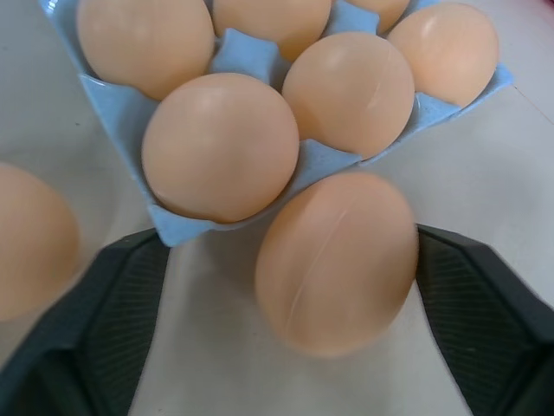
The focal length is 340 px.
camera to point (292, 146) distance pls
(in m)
0.087 m
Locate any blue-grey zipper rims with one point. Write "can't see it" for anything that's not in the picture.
can't see it
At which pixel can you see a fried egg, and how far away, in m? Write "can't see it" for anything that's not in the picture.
can't see it
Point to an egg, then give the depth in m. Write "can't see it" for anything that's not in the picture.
(338, 260), 0.077 m
